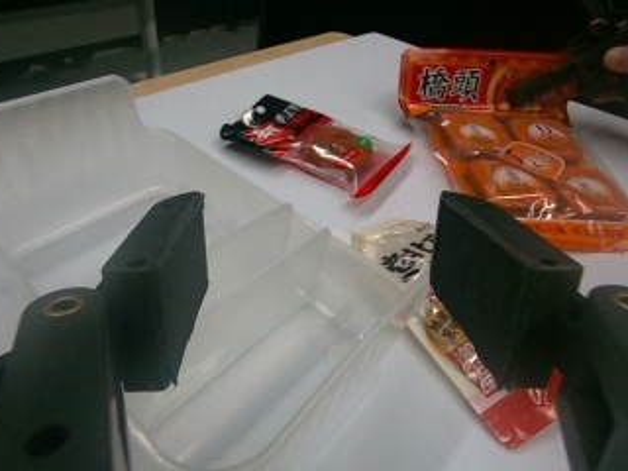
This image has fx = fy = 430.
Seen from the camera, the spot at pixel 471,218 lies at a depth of 3.7 inches.
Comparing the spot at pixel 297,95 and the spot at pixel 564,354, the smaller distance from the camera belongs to the spot at pixel 564,354.
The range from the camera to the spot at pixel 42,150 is 10.0 inches.
